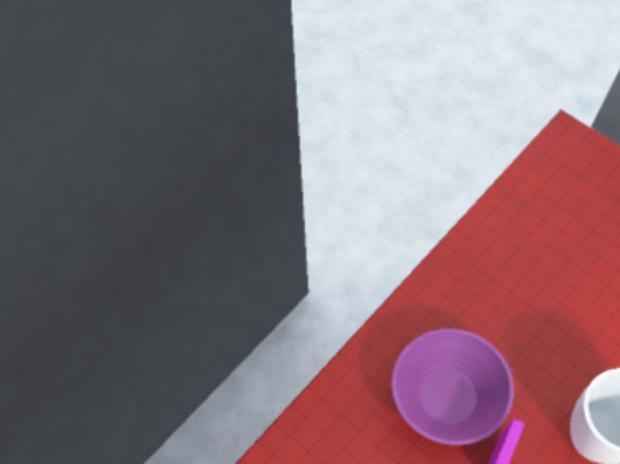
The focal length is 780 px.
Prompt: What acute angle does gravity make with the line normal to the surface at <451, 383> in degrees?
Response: 0

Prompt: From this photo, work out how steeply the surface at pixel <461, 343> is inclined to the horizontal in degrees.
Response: 55

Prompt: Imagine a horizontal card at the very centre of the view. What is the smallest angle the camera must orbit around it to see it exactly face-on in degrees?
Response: 29

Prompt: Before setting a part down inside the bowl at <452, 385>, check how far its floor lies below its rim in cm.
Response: 2.7

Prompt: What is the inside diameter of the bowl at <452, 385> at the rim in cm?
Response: 8.7

